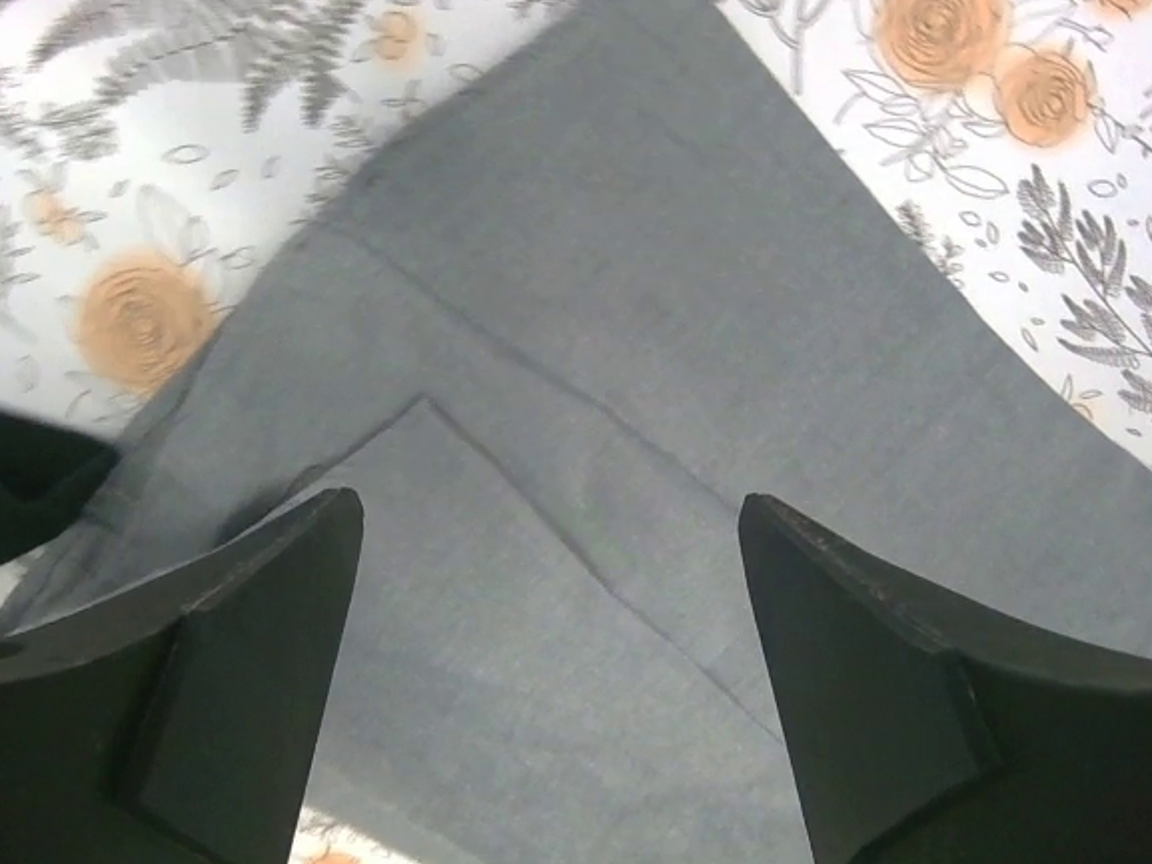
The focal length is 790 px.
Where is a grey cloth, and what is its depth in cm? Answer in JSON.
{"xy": [639, 310], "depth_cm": 25.1}
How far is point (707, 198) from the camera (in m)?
0.243
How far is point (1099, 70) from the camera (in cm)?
23.6
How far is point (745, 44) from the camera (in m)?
0.234
